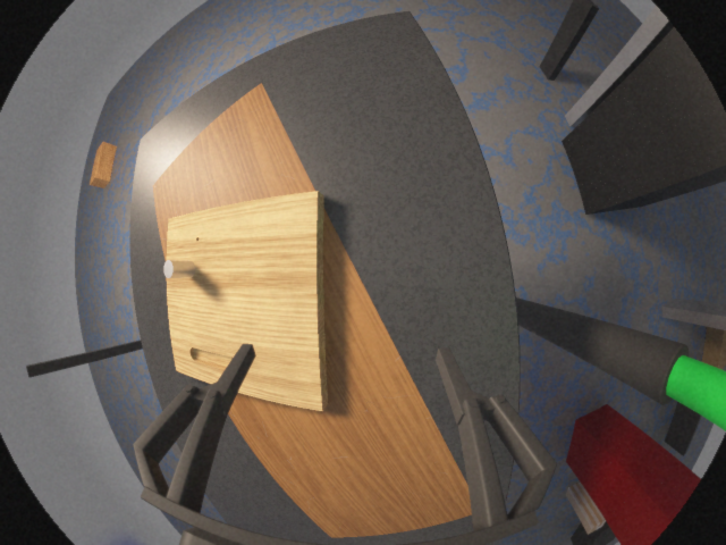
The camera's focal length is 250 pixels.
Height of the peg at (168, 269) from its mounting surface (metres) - 0.033 m
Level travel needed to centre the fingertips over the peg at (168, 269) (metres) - 0.203 m
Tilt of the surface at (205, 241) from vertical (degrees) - 90 deg
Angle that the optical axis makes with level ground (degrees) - 79 deg
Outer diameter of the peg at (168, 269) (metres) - 0.019 m
